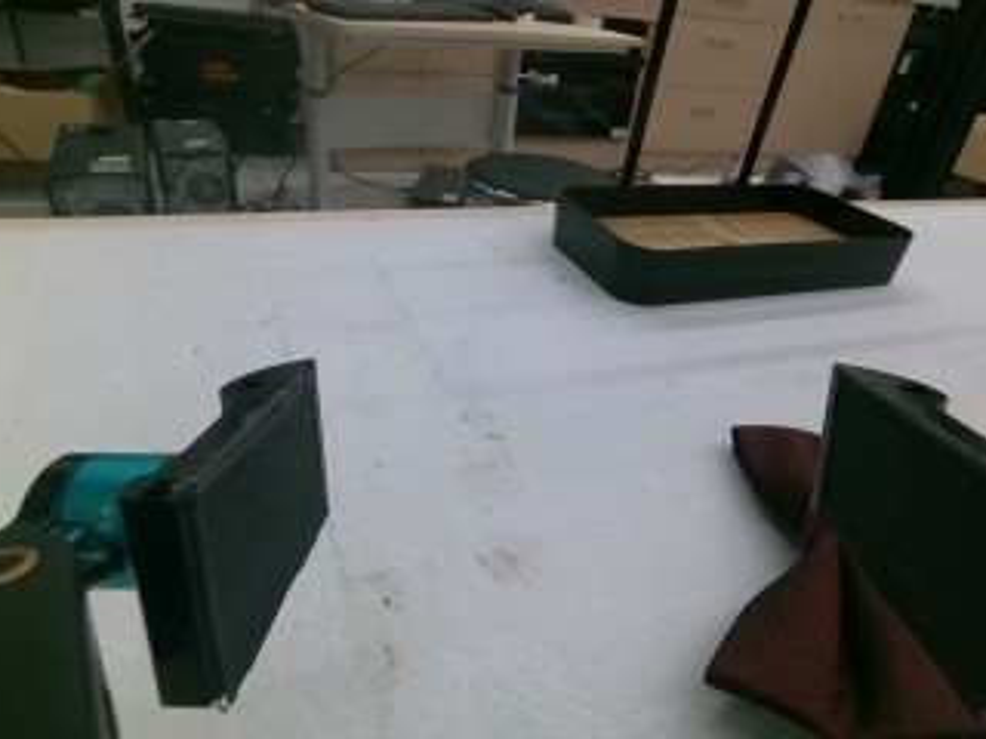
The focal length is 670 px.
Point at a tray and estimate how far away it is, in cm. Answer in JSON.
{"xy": [648, 257], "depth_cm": 32.1}
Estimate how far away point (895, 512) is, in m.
0.08
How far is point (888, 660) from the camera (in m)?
0.15
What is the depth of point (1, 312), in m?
0.27
